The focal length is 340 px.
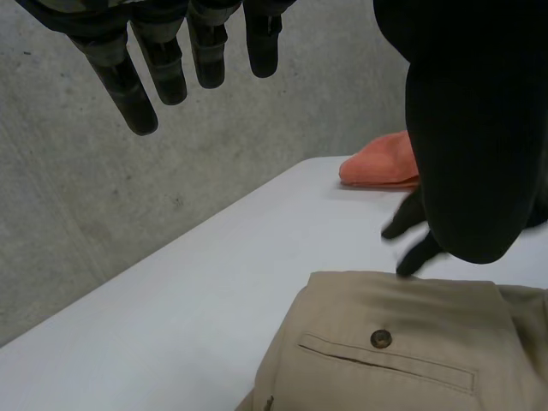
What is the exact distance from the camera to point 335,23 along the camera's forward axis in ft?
3.600

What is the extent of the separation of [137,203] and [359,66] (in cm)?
92.0

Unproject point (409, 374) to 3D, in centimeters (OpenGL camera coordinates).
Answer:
(10.1, -12.4, -24.9)

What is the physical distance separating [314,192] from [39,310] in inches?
22.64

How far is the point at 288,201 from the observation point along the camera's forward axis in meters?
0.743

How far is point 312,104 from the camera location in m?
1.050

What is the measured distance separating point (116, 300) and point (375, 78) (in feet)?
3.817

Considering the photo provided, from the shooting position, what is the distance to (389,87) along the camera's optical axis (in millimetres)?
1349

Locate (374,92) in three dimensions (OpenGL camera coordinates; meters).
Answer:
(0.381, 0.445, -1.279)

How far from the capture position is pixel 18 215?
22.39 inches

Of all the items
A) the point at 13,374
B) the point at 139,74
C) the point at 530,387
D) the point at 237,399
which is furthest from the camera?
the point at 139,74

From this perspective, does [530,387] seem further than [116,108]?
No

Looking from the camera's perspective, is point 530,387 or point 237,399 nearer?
point 530,387

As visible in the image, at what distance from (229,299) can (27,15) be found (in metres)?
0.577

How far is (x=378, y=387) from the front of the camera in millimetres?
248

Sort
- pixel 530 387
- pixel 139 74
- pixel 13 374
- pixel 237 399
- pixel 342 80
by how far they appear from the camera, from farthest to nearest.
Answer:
pixel 342 80
pixel 139 74
pixel 13 374
pixel 237 399
pixel 530 387

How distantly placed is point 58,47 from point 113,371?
1.806ft

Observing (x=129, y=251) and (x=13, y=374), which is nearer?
(x=13, y=374)

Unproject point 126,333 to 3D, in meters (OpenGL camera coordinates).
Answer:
(-0.210, -0.178, -0.473)

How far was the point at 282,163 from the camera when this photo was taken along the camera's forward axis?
3.221ft

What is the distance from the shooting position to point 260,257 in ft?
1.807

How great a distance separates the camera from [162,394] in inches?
13.74

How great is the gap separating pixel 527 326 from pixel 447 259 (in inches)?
5.45
